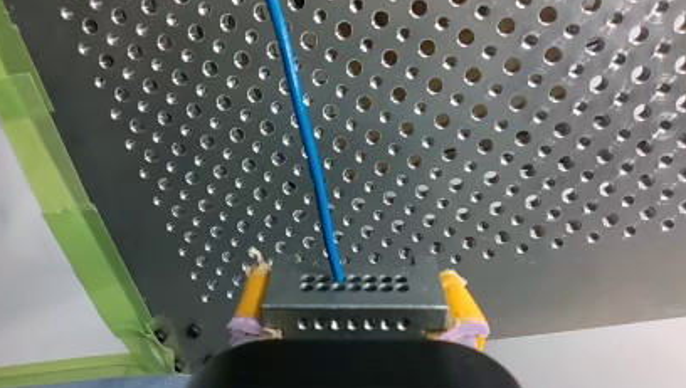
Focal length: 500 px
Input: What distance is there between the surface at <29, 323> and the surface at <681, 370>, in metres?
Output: Around 0.468 metres.
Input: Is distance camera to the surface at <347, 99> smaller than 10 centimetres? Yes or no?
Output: No.
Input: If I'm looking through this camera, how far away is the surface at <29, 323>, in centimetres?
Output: Around 39.6 centimetres.
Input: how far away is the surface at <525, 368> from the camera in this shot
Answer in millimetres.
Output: Around 335 millimetres.
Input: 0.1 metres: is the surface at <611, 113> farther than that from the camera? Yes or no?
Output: Yes.
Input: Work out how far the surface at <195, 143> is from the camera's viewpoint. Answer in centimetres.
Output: Around 30.5 centimetres.
